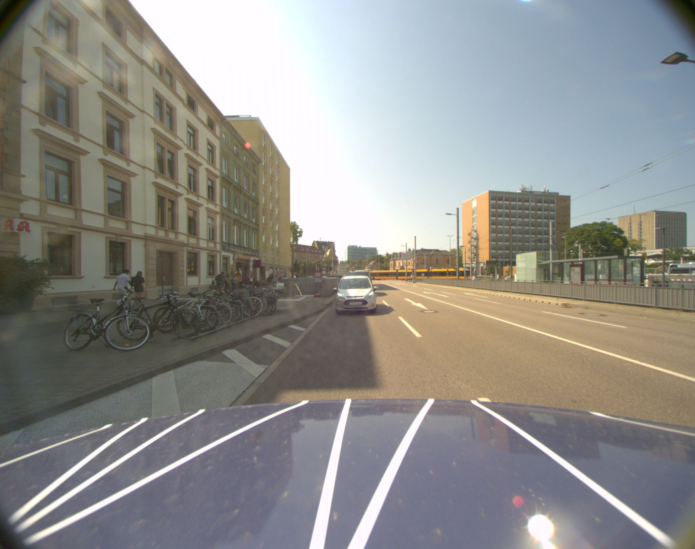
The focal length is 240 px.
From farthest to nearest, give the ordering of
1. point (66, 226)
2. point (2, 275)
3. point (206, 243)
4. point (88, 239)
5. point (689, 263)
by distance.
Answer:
1. point (689, 263)
2. point (206, 243)
3. point (88, 239)
4. point (66, 226)
5. point (2, 275)

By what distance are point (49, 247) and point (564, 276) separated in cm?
3916

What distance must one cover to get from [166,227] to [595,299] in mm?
25101

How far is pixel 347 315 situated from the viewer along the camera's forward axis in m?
10.4

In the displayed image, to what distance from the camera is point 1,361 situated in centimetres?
470

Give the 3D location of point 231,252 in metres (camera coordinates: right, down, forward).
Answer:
(-12.35, -2.55, 25.70)

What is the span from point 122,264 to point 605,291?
974 inches

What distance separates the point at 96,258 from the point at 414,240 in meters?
43.9

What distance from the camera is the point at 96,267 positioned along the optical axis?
1247 centimetres

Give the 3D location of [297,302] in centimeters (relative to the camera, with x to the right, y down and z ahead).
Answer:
(-312, 153, 1469)

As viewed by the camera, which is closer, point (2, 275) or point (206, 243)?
point (2, 275)

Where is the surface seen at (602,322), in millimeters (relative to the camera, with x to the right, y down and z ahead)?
(8666, 1559, 8331)

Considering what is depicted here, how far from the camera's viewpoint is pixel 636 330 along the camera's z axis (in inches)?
284

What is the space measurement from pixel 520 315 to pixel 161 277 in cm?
2100

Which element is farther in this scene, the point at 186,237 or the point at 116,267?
the point at 186,237

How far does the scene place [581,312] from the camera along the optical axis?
10.8 m

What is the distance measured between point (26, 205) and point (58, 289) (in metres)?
3.56

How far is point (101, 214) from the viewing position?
1267 centimetres

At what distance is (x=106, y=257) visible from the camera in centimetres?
1289

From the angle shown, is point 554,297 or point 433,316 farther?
point 554,297

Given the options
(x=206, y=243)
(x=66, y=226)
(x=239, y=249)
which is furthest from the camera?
(x=239, y=249)

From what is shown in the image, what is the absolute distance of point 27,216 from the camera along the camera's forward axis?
9.84m

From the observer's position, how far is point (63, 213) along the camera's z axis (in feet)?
36.4
